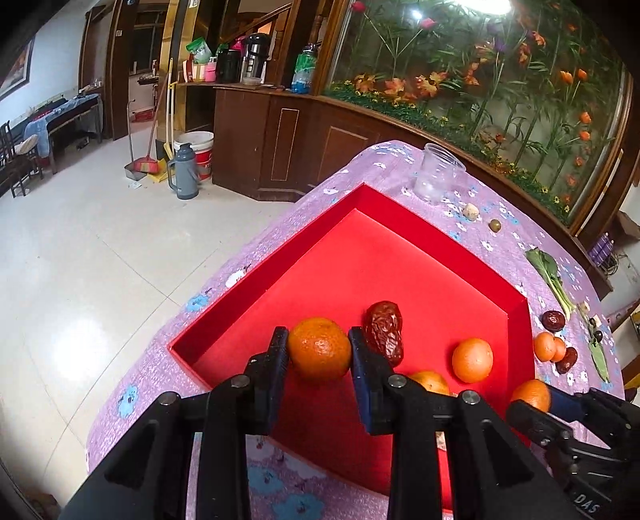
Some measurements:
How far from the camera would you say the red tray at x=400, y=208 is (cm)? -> 23.8 cm.
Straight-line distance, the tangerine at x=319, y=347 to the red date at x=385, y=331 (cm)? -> 6.2 cm.
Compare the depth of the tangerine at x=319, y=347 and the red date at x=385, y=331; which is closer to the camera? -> The tangerine.
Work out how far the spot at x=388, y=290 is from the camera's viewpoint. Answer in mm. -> 197 mm.
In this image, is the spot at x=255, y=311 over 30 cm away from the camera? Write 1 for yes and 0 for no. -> 0
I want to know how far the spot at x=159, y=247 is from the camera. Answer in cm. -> 112.1 cm.
